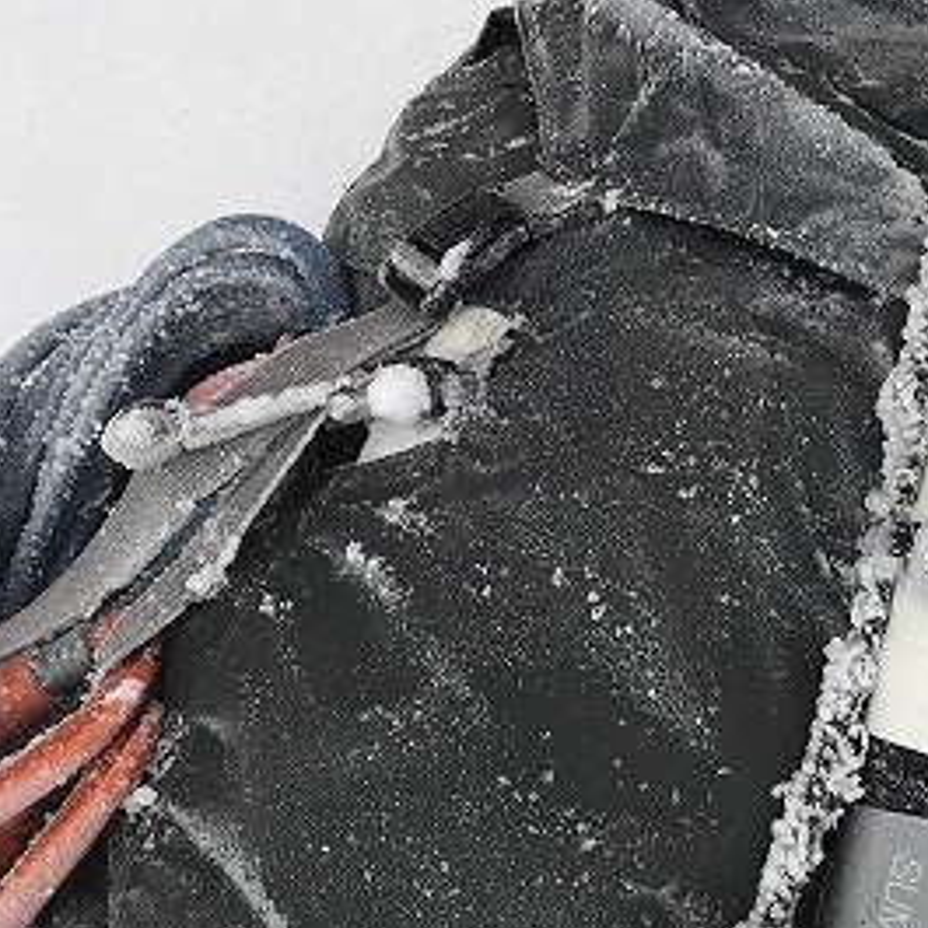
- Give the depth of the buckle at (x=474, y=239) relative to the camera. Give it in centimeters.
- 62.6 centimeters
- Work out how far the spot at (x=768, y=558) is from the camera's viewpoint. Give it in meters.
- 0.588 meters
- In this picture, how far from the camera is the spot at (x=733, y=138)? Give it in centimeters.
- 61.8 centimeters
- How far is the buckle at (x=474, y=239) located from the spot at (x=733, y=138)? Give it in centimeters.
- 6.8 centimeters
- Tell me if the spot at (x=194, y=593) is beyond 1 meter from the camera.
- No
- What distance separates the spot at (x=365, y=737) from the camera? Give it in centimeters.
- 58.6 centimeters
